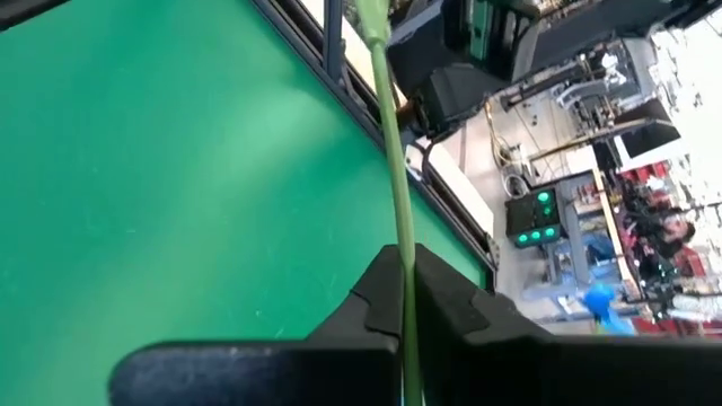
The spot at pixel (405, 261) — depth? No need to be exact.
9 centimeters

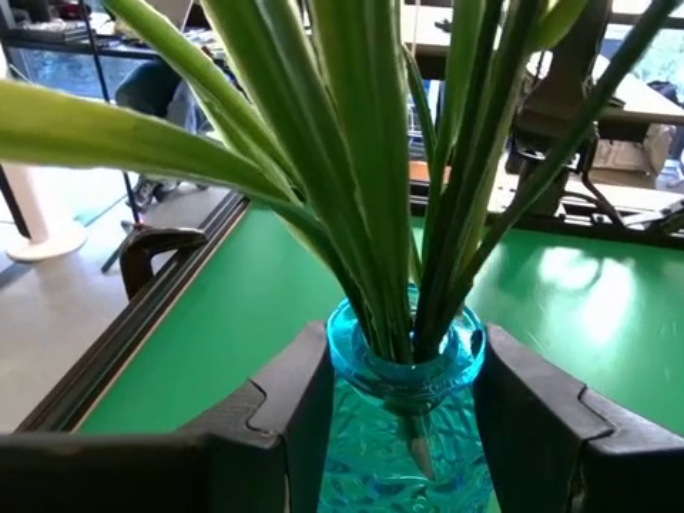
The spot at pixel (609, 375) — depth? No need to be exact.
37 centimeters

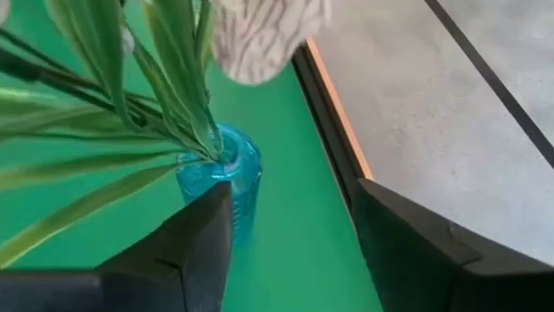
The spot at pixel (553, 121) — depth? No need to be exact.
161 centimeters

